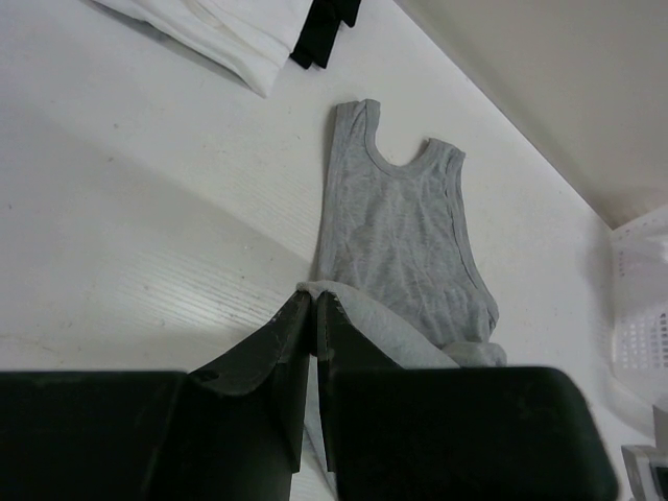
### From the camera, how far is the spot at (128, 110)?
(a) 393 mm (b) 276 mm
b

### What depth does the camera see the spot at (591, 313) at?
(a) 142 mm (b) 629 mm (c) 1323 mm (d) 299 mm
b

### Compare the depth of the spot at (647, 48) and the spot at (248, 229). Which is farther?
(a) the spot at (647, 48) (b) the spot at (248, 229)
a

